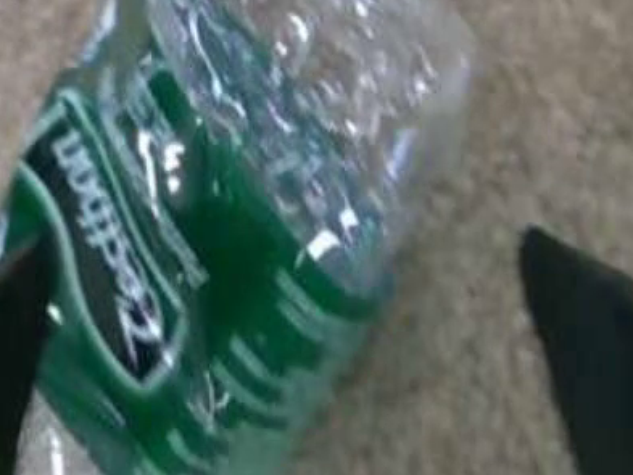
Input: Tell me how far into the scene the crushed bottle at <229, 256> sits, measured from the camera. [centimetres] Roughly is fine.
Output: About 12 cm.
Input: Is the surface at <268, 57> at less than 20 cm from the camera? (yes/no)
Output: Yes.
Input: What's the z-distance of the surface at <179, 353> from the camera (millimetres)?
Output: About 126 mm.
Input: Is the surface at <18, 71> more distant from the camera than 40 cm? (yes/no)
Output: No.
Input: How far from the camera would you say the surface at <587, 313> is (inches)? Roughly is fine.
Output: About 4 in.
